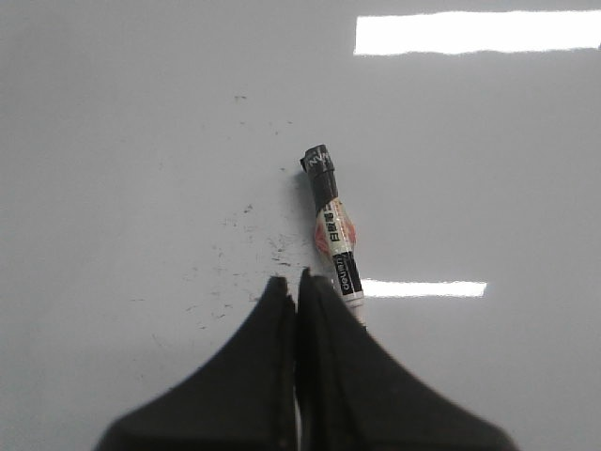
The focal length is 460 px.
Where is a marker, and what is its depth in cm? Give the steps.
Location: (334, 229)
Endpoints: (315, 239), (354, 232)
Size in pixels = sqrt((354 - 315)^2 + (239 - 232)^2) = 40 px
True size: about 2.9 cm
Depth = focal length * true size / size in pixels = 460 * 2.9 / 40 = 33.4 cm
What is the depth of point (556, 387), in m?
0.320
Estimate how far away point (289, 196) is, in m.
0.352
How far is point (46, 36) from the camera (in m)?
0.379
